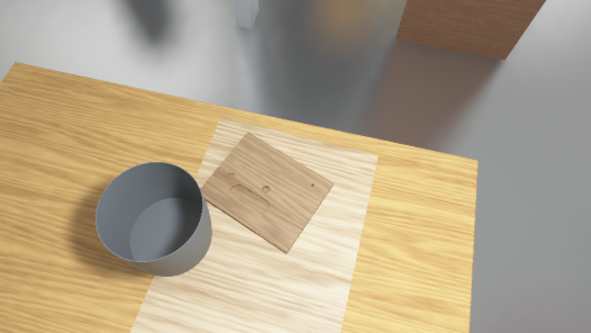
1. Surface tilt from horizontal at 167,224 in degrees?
0
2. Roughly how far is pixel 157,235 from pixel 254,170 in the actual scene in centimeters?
20.2
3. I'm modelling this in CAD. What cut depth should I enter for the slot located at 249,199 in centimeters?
0.5
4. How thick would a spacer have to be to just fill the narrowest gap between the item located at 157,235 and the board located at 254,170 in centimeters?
1.3
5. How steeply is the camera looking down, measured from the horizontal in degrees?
63
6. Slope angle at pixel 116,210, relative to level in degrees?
88
